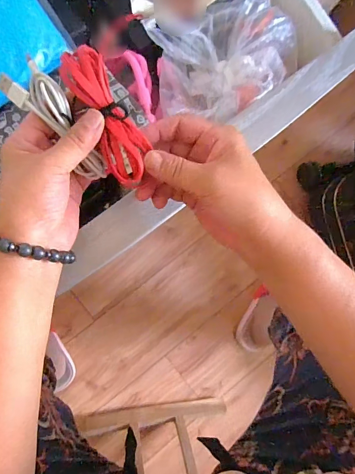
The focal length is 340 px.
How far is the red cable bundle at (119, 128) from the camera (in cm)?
25.5
